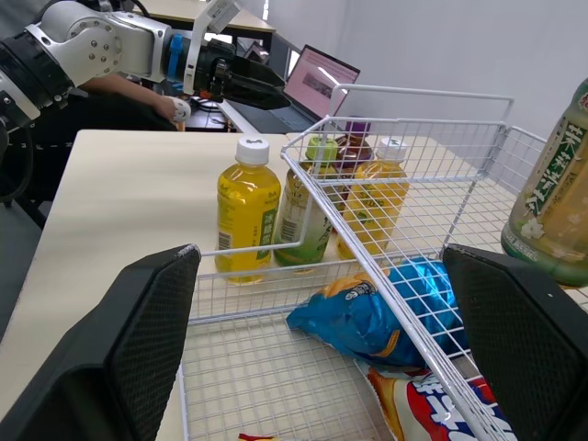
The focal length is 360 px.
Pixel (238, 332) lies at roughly 0.37 meters from the camera.
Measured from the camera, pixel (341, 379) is 0.34 meters away.
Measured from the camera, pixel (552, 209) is 0.20 meters away.
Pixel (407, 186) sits 0.40 meters from the camera.
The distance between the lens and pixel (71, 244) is 0.43 meters.
